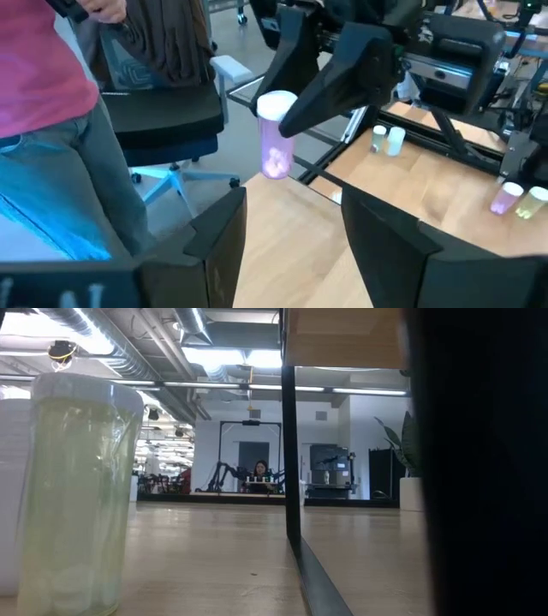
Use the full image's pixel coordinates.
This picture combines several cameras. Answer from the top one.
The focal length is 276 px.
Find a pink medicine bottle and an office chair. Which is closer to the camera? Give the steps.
Pink medicine bottle: pixel (276, 141), depth ~ 18.5 cm
Office chair: pixel (171, 112), depth ~ 116.7 cm
Comparison: 18.5 < 116.7
Answer: pink medicine bottle
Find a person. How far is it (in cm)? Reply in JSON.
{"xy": [51, 128], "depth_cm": 67.1}
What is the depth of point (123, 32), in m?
1.194
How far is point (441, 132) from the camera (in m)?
0.680
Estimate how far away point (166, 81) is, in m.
1.335
